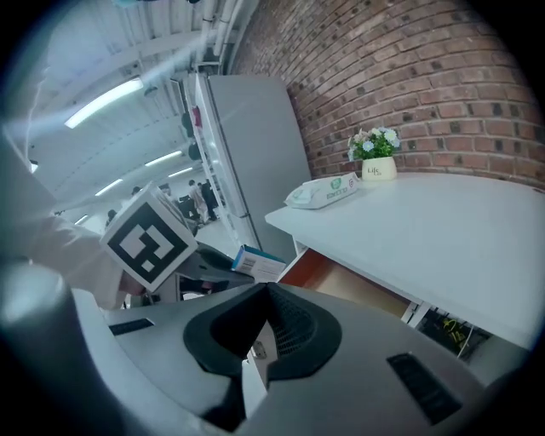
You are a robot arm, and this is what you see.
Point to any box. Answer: (260, 263)
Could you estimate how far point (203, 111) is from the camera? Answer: ~0.54m
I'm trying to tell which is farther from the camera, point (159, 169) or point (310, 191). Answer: point (159, 169)
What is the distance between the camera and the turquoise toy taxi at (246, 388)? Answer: The camera can't see the turquoise toy taxi from here.
